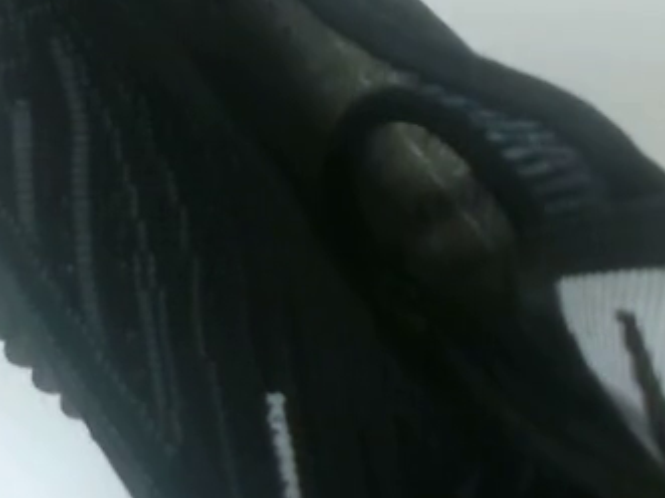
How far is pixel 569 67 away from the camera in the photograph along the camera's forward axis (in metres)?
0.484

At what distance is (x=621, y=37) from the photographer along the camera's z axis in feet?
1.610

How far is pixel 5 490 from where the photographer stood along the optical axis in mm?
400

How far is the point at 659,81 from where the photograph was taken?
480 mm
